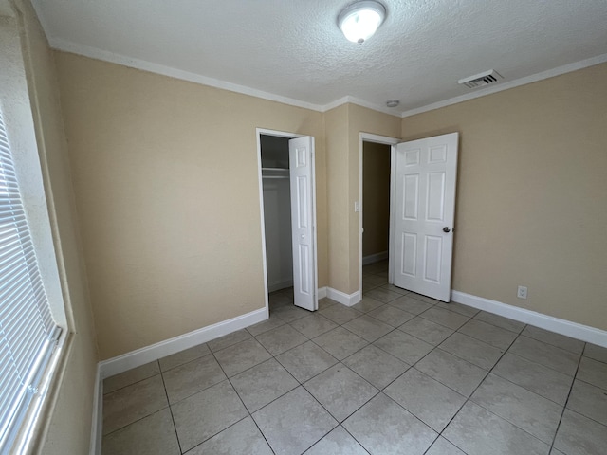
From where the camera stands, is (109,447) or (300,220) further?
(300,220)

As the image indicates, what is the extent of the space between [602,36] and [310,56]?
2115 mm

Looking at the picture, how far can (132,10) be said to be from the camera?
1438mm

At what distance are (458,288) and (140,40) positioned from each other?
3.99 metres

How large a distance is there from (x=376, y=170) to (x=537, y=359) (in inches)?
140

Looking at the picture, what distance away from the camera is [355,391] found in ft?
5.91

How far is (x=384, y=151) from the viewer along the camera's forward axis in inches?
191

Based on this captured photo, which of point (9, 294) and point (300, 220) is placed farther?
point (300, 220)

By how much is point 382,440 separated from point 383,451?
0.22 feet

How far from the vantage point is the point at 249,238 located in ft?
8.63

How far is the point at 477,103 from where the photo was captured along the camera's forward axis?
2752mm

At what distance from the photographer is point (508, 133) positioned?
2.58m

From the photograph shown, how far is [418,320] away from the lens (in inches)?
107

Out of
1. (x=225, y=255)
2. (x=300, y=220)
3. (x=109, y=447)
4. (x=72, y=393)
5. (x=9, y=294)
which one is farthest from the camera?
(x=300, y=220)

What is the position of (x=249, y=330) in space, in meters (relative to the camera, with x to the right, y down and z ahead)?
(-0.57, 1.10, 2.63)

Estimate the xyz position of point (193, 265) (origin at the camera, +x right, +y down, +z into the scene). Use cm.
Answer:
(-104, 36, 230)

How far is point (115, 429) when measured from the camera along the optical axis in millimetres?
1549

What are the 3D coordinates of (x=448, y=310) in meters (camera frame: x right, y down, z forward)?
(1.73, 0.99, 2.93)

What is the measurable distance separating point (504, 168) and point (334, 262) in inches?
84.9

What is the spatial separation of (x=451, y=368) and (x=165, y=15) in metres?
3.21

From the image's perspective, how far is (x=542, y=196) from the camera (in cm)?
242

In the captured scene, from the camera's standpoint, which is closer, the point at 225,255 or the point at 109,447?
the point at 109,447

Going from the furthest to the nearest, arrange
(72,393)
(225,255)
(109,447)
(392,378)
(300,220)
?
(300,220) > (225,255) > (392,378) > (109,447) > (72,393)
